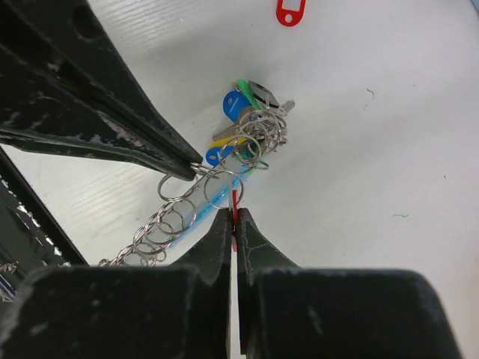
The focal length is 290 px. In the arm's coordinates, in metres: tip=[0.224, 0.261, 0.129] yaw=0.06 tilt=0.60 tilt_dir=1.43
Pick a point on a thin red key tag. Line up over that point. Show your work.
Thin red key tag: at (290, 10)
Going straight down, the gripper lands at: (218, 159)
Offset right in the picture ≈ 0.058 m
Offset up in the picture ≈ 0.120 m
Picture right, in the arm's axes = (cos(yaw), sin(yaw)) = (cos(0.06), sin(0.06)) = (0.998, 0.060)
Picture up, in the arm's axes = (-sin(yaw), cos(yaw)) = (-0.060, 0.998)
Move = offset right × picture right + offset up × picture up = 0.058 × (0.998, 0.060) + 0.120 × (-0.060, 0.998) = (0.051, 0.123) m
Target = tip + move = (0.224, 0.261) + (0.051, 0.123) = (0.275, 0.384) m
Length of the move = √(0.051² + 0.123²) = 0.133 m
Lined up already (within 0.02 m)? 0.133 ≥ 0.02, so no
